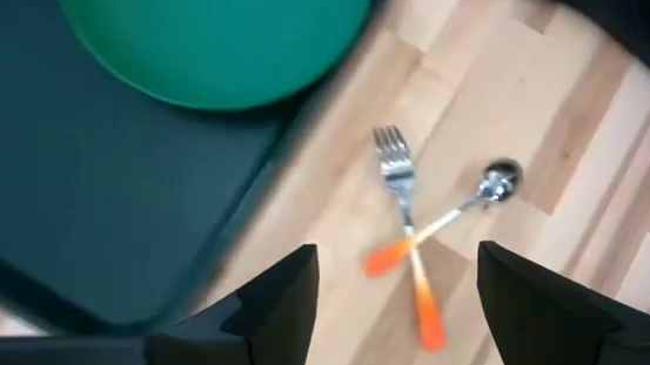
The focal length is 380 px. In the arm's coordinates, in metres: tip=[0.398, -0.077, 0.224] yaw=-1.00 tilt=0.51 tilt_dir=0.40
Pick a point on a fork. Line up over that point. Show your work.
Fork: at (393, 149)
Spot straight below the gripper: (349, 254)
Gap right in the image: about 0.037 m
Gap up in the image: about 0.091 m
Image right, in the arm's axes = (cos(yaw), sin(yaw)) = (cos(-1.00), sin(-1.00)) = (0.540, -0.841)
Image up, in the arm's axes = (-sin(yaw), cos(yaw)) = (0.841, 0.540)
Move = gap right * image right + gap up * image up = 0.037 * (0.540, -0.841) + 0.091 * (0.841, 0.540) = (0.097, 0.018) m
New position = tip + move = (0.398, -0.077) + (0.097, 0.018) = (0.495, -0.059) m
Distance to move = sqrt(0.097^2 + 0.018^2) = 0.099 m
Lined up already (within 0.02 m)? 0.099 >= 0.02, so no
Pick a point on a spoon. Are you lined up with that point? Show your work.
Spoon: at (496, 188)
Spot straight below the gripper: (349, 254)
Gap right in the image: about 0.131 m
Gap up in the image: about 0.058 m
Image right, in the arm's axes = (cos(yaw), sin(yaw)) = (cos(-1.00), sin(-1.00)) = (0.540, -0.841)
Image up, in the arm's axes = (-sin(yaw), cos(yaw)) = (0.841, 0.540)
Move = gap right * image right + gap up * image up = 0.131 * (0.540, -0.841) + 0.058 * (0.841, 0.540) = (0.120, -0.079) m
New position = tip + move = (0.398, -0.077) + (0.120, -0.079) = (0.518, -0.156) m
Distance to move = sqrt(0.120^2 + (-0.079)^2) = 0.144 m
Lined up (within 0.02 m)? 0.144 >= 0.02, so no
